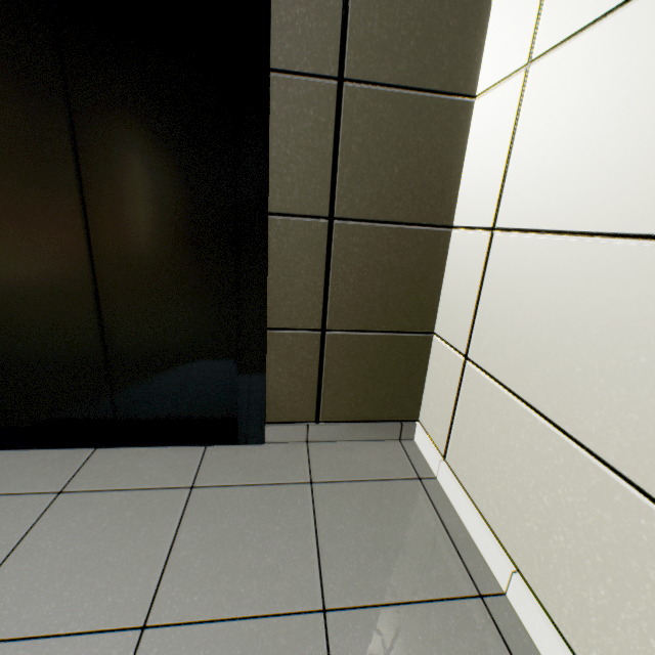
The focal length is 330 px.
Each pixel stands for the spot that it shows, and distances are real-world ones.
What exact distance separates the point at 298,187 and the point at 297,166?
0.26ft

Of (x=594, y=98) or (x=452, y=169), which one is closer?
(x=594, y=98)

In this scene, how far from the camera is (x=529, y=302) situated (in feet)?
3.28

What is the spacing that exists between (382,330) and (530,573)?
39.4 inches

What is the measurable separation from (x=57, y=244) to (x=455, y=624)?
2.01 meters

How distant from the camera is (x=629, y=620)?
694mm

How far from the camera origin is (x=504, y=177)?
113 centimetres

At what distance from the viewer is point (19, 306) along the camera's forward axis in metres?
1.46

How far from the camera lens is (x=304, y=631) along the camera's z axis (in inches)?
36.1

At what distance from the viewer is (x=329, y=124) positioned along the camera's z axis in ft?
4.21

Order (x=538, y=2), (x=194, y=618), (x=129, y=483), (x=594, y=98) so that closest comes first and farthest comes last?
1. (x=594, y=98)
2. (x=194, y=618)
3. (x=538, y=2)
4. (x=129, y=483)

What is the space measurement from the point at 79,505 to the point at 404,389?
4.82ft

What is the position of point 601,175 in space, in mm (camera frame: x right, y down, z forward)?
(655, -364, 784)

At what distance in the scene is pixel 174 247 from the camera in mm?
1460

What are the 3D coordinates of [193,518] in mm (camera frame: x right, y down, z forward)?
(-503, 719, 1233)

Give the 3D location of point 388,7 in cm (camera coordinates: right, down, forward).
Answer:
(22, -116, 119)

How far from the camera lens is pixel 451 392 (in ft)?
4.72

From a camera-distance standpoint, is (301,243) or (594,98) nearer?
(594,98)

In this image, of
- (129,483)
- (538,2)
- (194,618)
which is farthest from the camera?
(129,483)

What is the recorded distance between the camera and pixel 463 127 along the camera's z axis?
4.42ft

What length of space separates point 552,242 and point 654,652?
92 cm

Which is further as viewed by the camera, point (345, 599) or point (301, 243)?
point (301, 243)

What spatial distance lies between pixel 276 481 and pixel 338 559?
423 mm
